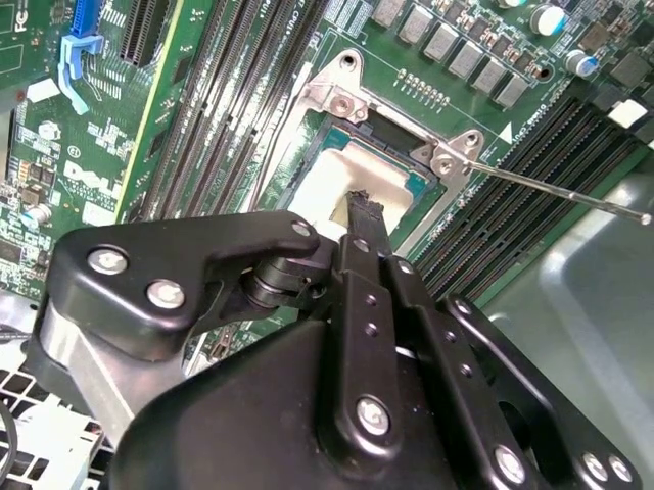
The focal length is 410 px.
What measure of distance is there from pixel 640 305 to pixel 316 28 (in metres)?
0.148

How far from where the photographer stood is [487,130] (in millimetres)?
155

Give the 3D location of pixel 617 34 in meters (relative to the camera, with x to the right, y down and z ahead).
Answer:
(0.097, -0.069, 0.133)

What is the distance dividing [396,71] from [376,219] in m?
0.054

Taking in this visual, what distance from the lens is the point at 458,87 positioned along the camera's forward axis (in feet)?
0.480

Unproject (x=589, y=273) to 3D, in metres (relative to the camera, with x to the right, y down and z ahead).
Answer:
(0.108, 0.013, 0.165)

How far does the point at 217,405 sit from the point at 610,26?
0.538ft

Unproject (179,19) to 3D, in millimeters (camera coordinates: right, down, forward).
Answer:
(-41, -62, 111)

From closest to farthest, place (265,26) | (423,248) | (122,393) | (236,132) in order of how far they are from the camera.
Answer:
1. (122,393)
2. (265,26)
3. (236,132)
4. (423,248)

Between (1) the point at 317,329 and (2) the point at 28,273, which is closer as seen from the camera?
(1) the point at 317,329

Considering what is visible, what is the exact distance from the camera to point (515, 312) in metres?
0.186

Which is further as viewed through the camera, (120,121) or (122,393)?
(120,121)

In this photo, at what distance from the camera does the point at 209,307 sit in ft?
0.329

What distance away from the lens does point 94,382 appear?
0.066 meters

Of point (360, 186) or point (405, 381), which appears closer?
point (405, 381)

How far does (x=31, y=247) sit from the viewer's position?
19.9 centimetres

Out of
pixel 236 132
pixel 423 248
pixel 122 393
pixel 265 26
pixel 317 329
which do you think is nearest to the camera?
pixel 122 393

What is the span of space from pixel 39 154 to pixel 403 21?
0.156m

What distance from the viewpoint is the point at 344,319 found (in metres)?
0.083

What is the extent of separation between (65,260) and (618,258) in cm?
18.1

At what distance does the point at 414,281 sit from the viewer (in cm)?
12.4

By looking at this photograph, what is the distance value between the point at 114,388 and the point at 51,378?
0.079 ft

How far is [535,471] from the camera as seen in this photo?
7.1 centimetres
